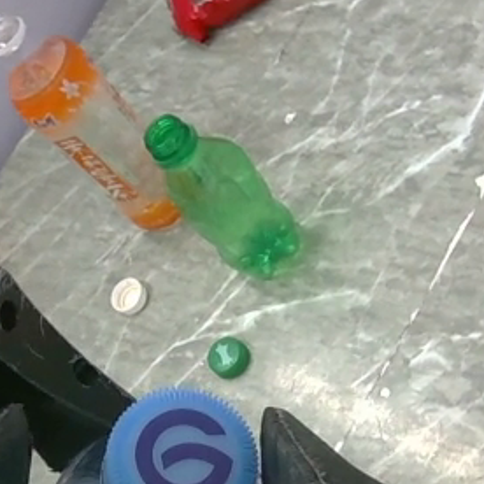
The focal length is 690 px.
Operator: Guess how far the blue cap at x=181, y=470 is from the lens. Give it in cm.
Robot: Around 13.7 centimetres.
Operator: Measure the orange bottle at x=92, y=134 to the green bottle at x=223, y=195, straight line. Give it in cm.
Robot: Around 12.0 centimetres.
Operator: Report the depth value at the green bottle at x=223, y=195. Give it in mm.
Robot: Around 444 millimetres.
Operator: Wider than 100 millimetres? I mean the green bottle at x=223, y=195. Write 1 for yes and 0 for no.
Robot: 0
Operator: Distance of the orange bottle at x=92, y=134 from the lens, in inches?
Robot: Around 19.6 inches.
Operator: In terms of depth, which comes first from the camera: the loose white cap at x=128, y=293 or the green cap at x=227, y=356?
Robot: The green cap.
